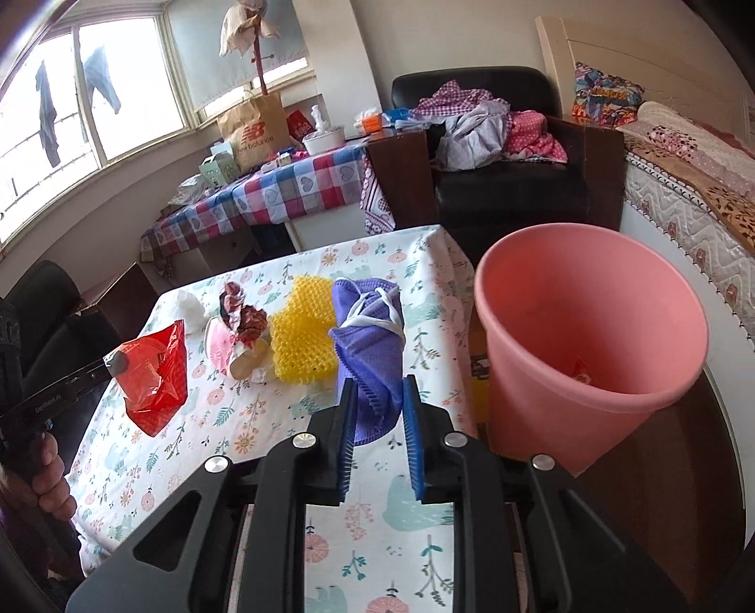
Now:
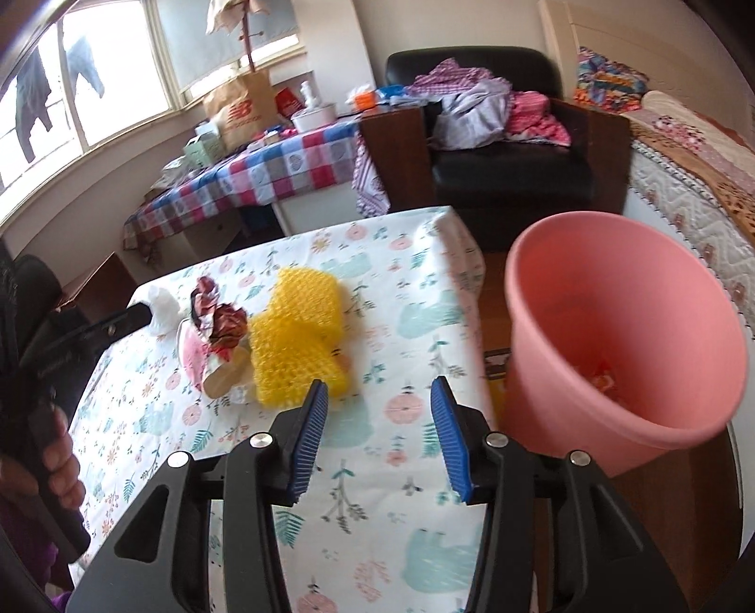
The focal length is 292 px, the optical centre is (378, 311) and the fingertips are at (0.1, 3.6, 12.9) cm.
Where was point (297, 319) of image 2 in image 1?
[309, 315]
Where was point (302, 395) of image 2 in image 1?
[311, 373]
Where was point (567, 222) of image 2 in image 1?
[537, 233]
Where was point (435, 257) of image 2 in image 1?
[423, 268]
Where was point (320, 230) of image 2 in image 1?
[328, 247]
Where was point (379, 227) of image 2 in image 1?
[379, 244]
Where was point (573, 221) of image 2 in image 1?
[543, 233]
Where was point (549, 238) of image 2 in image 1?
[520, 249]
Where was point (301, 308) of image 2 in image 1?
[313, 307]
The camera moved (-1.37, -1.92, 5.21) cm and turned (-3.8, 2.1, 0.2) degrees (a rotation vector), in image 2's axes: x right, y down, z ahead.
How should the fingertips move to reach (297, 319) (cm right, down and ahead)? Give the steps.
Same point in image 1: (309, 315)
Lens distortion: small
Without the rotation = (309, 315) rotated by (3.8, -2.1, -0.2) degrees = (297, 296)
Shift in y = 296 − 319 = -23 px
Pixels from centre = 296 − 311 = -15 px
Depth = (focal length × move down − pixels from centre × move ahead) / shift = (292 × (-1.92) − (-15) × 5.21) / (-23) = (-560.64 − (-78.15)) / (-23) = -482.49 / (-23) = 21.0 cm
Right of the camera ≈ -6.0 cm
Down from the camera ≈ 0.6 cm
Offset = (right, down, depth) − fingertips = (-6.0, 0.6, 21.0) − (0.1, 3.6, 12.9) = (-6.1, -3.0, 8.1) cm
Between the fingers? no
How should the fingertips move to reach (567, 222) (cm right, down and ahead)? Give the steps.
Same point in image 1: (537, 233)
Lens distortion: too large to triangulate
Depth by eye ≈ 21.6 cm
Right of the camera ≈ 17.3 cm
Down from the camera ≈ -8.1 cm
Offset = (right, down, depth) − fingertips = (17.3, -8.1, 21.6) − (0.1, 3.6, 12.9) = (17.2, -11.7, 8.7) cm
Between the fingers? no
